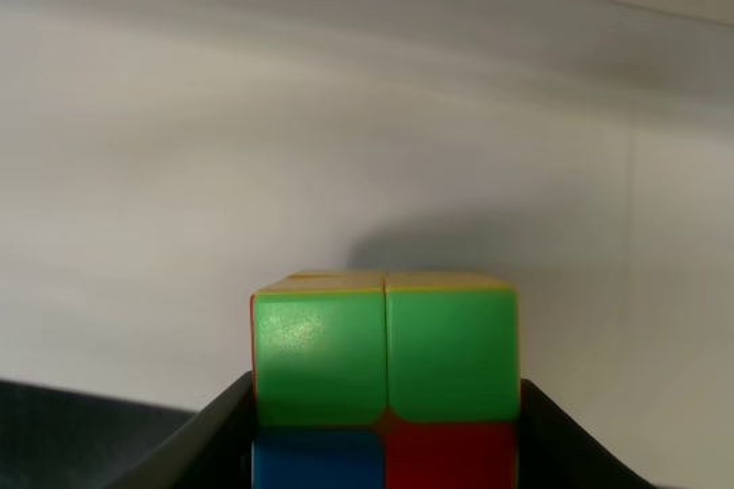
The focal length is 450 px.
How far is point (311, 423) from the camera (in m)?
0.08
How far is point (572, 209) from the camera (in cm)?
19.0
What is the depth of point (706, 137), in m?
0.21
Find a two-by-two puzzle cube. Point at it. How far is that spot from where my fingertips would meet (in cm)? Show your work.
Where the fingertips would meet: pixel (389, 385), depth ≈ 9.9 cm
Two-by-two puzzle cube: pixel (385, 357), depth ≈ 8.3 cm
Ahead = object depth - fingertip depth = 8.3 - 9.9 = -1.6 cm
Right of the fingertips ≈ -0.1 cm
Down from the fingertips ≈ -1.0 cm
Distance = sqrt(ahead^2 + right^2 + down^2) = sqrt((-1.6)^2 + (-0.1)^2 + (-1.0)^2) = 1.9 cm
